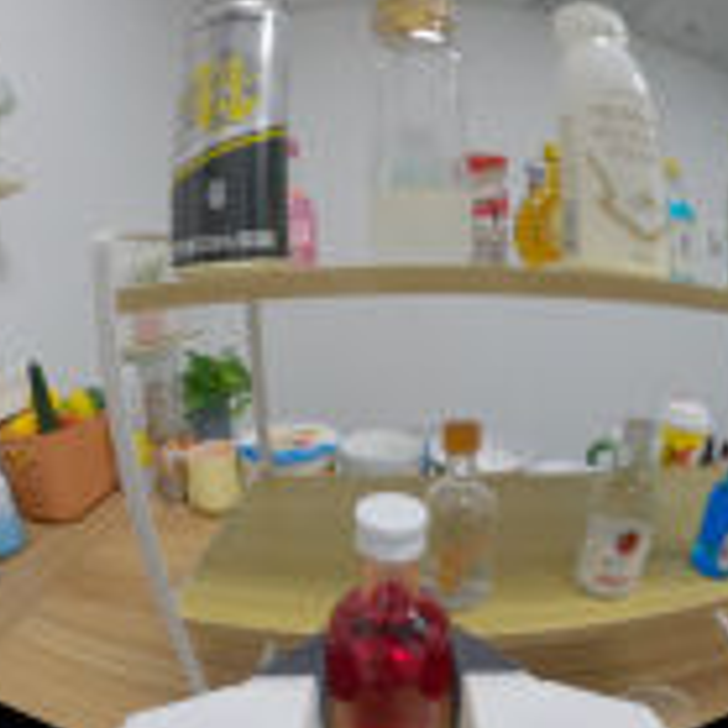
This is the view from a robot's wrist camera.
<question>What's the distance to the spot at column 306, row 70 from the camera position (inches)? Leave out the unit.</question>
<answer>72</answer>
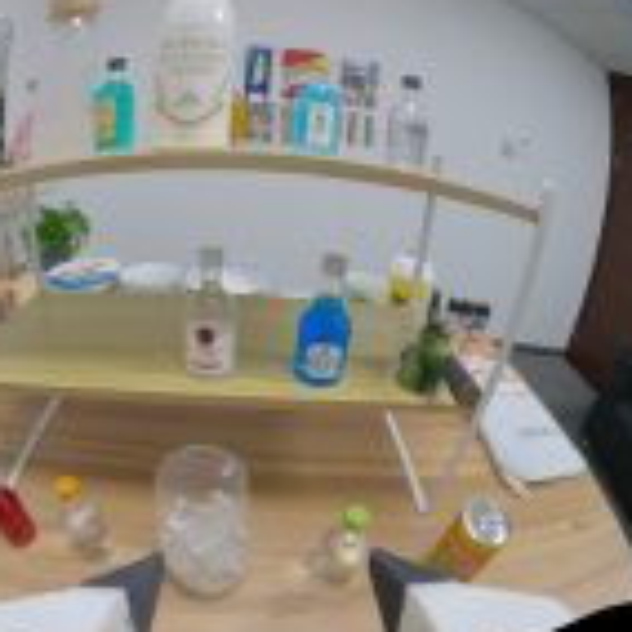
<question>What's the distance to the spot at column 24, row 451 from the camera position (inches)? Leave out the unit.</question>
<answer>14</answer>
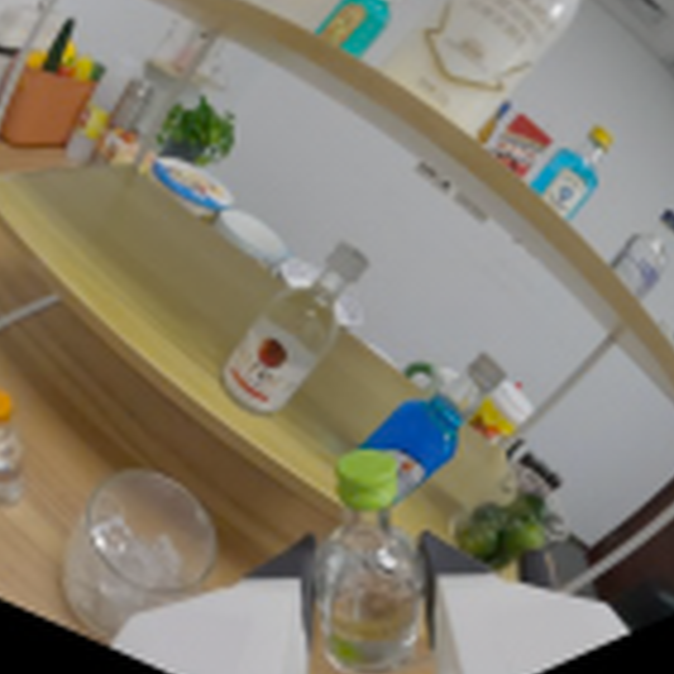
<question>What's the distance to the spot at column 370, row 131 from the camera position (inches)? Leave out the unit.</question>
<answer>70</answer>
